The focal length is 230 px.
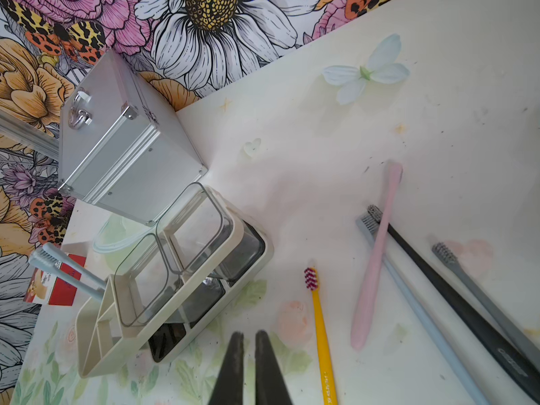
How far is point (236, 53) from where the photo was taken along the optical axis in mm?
449

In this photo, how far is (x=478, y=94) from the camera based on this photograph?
0.277 m

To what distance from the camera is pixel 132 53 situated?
1.409 ft

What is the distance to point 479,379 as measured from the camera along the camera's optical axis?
193 mm

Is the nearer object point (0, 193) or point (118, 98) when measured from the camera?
point (118, 98)

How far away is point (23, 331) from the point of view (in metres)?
0.499

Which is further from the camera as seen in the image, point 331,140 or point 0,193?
point 0,193

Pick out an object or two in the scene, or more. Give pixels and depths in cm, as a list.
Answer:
- pale blue toothbrush [419,315]: 22.1 cm
- black toothbrush [456,301]: 21.2 cm
- grey toothbrush [490,308]: 20.5 cm
- holder [94,337]: 22.8 cm
- pink toothbrush [374,263]: 24.7 cm
- yellow toothbrush [322,333]: 24.2 cm

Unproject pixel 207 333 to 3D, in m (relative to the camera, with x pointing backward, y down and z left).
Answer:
(-0.297, 0.168, 0.086)

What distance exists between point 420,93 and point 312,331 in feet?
0.971

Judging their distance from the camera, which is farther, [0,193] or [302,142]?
[0,193]

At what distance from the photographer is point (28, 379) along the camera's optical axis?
42.4cm

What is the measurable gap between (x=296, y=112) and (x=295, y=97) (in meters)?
0.032

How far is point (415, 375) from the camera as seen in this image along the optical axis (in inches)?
8.15

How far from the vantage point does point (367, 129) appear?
31.4cm

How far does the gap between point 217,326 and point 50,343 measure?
0.449 meters

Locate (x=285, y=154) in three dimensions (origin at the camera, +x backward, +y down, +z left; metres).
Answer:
(-0.354, -0.067, -0.021)

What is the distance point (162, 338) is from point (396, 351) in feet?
0.945
